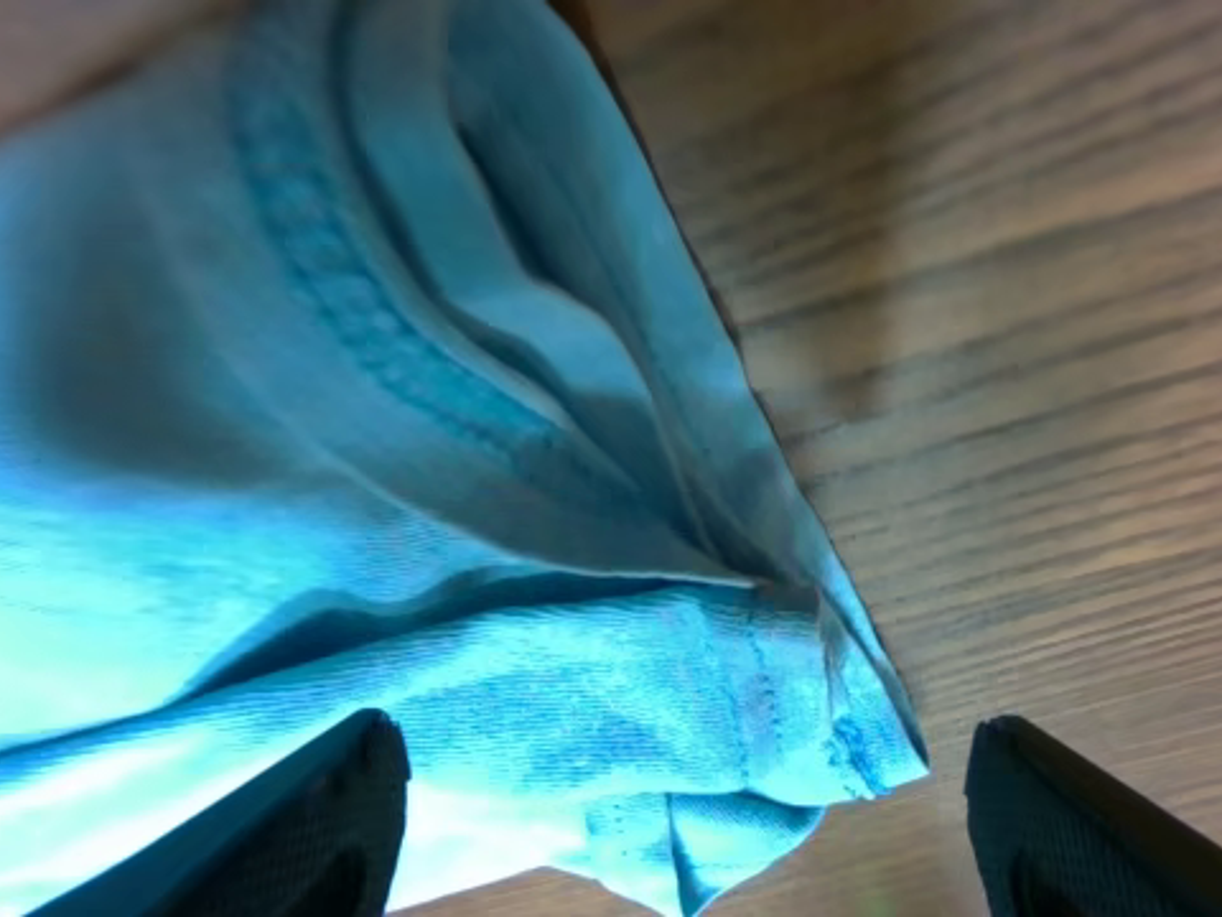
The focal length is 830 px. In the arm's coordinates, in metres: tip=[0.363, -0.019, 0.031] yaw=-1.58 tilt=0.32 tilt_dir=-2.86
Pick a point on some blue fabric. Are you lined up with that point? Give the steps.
Blue fabric: pixel (479, 571)
Where the gripper would land: (670, 611)
Error right in the image ≈ -0.025 m
Error up in the image ≈ 0.003 m
Image right, in the arm's axes = (cos(yaw), sin(yaw)) = (cos(-1.58), sin(-1.58)) = (-0.009, -1.000)
Image up, in the arm's axes = (-sin(yaw), cos(yaw)) = (1.000, -0.009)
Move = error right × image right + error up × image up = -0.025 × (-0.009, -1.000) + 0.003 × (1.000, -0.009) = (0.003, 0.025) m
Target = tip + move = (0.363, -0.019) + (0.003, 0.025) = (0.366, 0.006) m
Distance to move = √(0.003² + 0.025²) = 0.025 m
Lined up (within 0.02 m)? 0.025 ≥ 0.02, so no
